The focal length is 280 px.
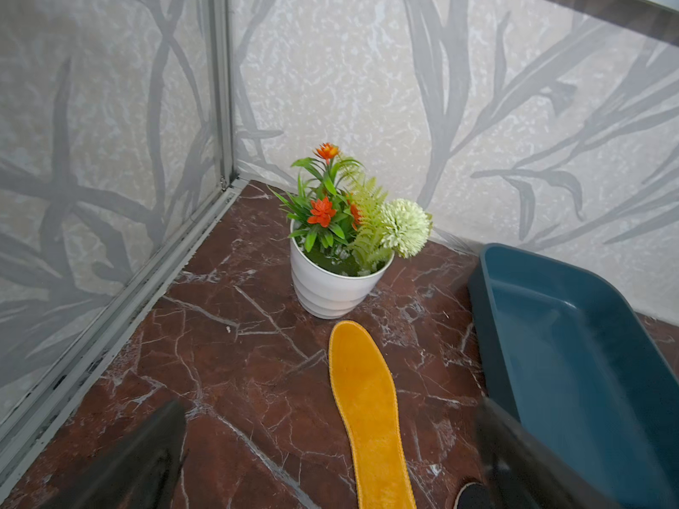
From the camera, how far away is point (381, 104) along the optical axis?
0.460m

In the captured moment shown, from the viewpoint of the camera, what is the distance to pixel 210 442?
0.913 ft

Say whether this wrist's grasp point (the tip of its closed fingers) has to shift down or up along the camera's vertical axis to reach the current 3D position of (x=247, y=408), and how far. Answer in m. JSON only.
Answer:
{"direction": "down", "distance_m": 0.105}

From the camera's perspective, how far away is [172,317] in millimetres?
347

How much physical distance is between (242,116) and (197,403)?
17.34 inches

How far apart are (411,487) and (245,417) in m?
0.184

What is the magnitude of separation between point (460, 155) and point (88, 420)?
0.581m

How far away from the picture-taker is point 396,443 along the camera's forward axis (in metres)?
0.314

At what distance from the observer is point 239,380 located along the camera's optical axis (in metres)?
0.320

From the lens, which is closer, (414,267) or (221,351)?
(221,351)

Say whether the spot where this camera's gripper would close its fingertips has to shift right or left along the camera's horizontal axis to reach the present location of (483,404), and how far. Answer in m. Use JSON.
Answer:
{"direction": "right", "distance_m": 0.048}

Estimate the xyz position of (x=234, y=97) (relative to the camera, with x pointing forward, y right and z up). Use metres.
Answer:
(0.493, -0.184, 0.257)

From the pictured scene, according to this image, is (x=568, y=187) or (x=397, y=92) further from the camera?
(x=568, y=187)

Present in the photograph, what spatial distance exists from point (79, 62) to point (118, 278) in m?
0.248

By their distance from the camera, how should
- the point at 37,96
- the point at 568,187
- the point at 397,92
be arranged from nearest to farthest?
the point at 37,96 < the point at 397,92 < the point at 568,187

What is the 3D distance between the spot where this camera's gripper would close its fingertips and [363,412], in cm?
26.0

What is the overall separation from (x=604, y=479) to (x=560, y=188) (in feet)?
1.266

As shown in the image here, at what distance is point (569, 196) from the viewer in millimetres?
496

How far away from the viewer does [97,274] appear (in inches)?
13.87

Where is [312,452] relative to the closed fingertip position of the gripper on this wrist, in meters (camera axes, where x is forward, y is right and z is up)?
(0.200, -0.026, -0.142)

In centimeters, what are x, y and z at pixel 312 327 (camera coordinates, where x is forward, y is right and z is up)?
(38.4, -3.7, -9.2)

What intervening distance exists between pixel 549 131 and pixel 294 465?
0.543 m

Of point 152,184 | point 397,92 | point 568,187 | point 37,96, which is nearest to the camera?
point 37,96

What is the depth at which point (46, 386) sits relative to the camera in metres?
0.305

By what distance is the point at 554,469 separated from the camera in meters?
0.066

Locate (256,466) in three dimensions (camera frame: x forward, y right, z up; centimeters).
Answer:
(27.6, -8.2, -19.3)

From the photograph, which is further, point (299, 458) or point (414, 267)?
point (414, 267)
